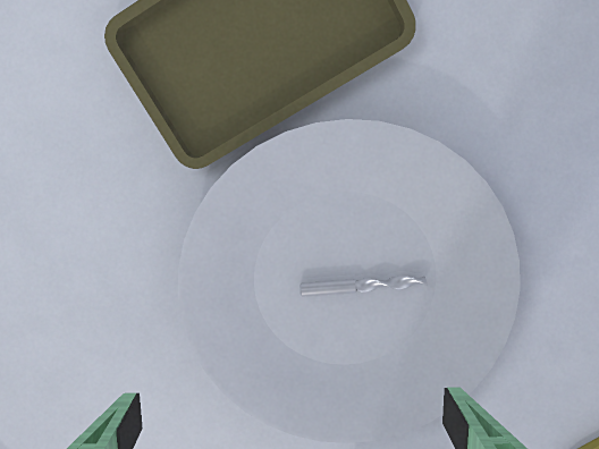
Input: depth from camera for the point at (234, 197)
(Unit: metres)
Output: Roughly 0.286 metres.
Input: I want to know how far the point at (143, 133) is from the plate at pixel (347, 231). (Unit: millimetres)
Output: It's about 132 millimetres.
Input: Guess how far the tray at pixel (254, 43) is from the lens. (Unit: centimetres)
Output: I'd estimate 28.2 centimetres.
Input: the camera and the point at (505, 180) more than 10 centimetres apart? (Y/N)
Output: Y.
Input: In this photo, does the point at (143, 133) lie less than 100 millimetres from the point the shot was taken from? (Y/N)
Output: N.
